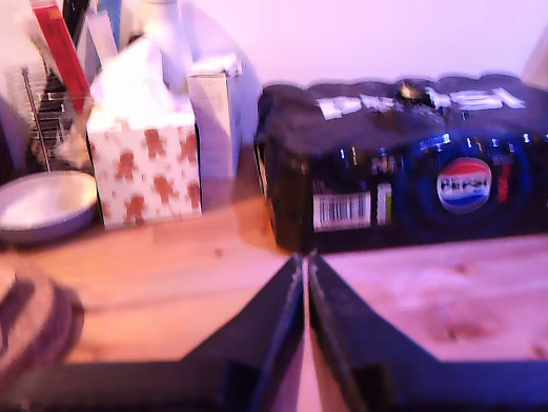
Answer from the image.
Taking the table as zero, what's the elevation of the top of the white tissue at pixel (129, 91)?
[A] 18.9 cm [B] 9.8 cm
[A]
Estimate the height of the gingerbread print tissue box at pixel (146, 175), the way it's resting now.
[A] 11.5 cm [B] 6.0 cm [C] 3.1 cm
[A]
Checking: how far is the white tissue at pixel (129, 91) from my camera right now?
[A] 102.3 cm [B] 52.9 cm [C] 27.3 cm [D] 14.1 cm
[B]
